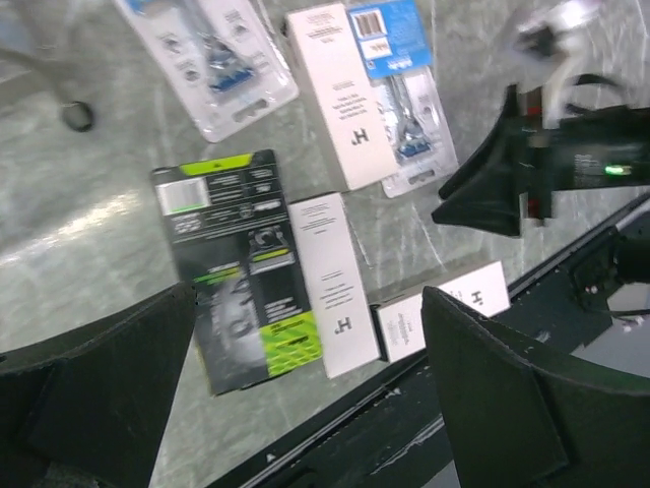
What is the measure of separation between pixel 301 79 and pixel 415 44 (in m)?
0.132

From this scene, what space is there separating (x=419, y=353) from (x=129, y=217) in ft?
1.081

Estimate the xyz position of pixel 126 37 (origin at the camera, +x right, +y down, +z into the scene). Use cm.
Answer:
(-16.4, -17.4, 32.7)

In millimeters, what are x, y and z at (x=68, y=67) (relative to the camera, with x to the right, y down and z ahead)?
(-203, -142, 312)

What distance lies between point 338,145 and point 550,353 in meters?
0.305

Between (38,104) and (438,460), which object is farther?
(438,460)

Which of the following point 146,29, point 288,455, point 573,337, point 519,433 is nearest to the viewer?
point 519,433

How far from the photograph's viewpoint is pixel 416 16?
1.339ft

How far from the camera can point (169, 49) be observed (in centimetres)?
34.0

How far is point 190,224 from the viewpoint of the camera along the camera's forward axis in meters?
0.298

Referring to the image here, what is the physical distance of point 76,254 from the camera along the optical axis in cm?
31.7

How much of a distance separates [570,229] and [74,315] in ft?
1.912

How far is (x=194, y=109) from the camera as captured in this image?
34.9 cm

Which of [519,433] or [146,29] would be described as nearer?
[519,433]

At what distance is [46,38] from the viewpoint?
307mm

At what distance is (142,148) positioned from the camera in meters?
0.334

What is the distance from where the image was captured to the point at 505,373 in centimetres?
8.0
